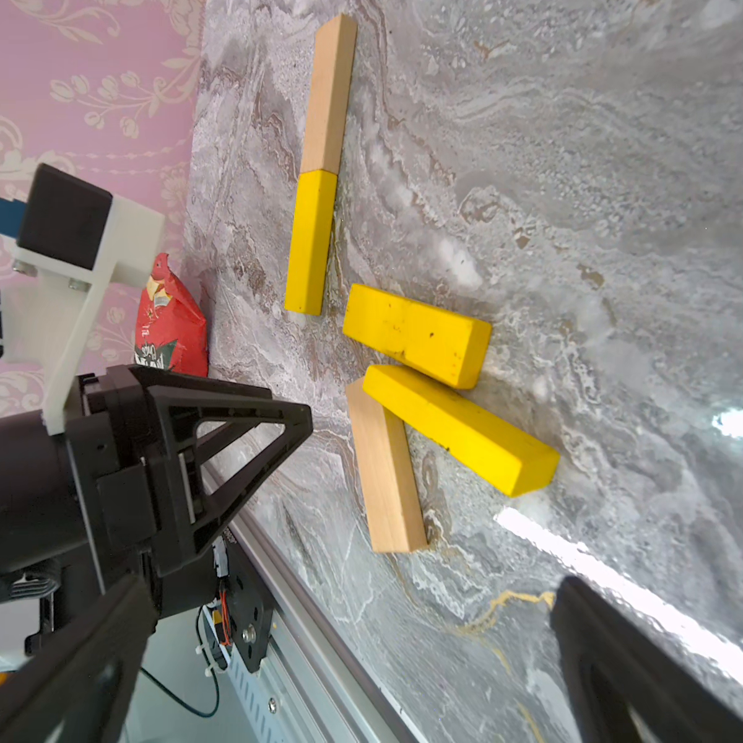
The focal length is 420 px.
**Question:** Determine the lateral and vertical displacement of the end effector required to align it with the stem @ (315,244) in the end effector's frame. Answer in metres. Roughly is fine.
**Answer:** 0.02 metres left, 0.03 metres up

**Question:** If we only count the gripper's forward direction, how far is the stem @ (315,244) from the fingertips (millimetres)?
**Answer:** 227 millimetres

